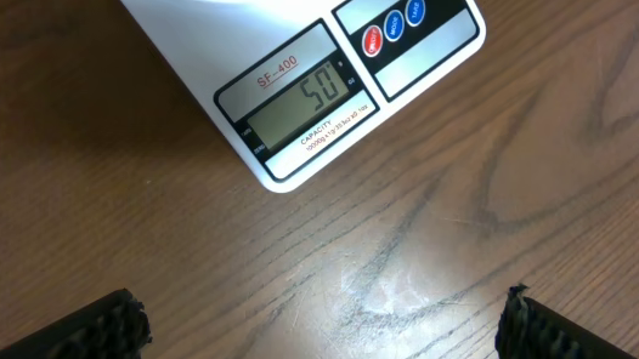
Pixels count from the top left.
How far is the spot at (61,55) from where the picture was taken?
(A) 20 cm
(B) 11 cm
=> A
Report the depth difference of the spot at (608,273) with respect to the spot at (316,60).
(A) 12 cm
(B) 6 cm
=> B
How far does the camera sit from the spot at (487,191)?
(A) 7 cm
(B) 43 cm
(C) 13 cm
(D) 24 cm
=> D
From this vantage point, how far off is the spot at (620,269)?
(A) 12 cm
(B) 26 cm
(C) 123 cm
(D) 56 cm
=> B
Tell me if the spot at (581,158) is nearer to the camera than 10 cm.
(A) Yes
(B) No
=> B
Taking 9 cm as the threshold, is the spot at (382,134) beyond it from the camera?
(A) No
(B) Yes
=> B
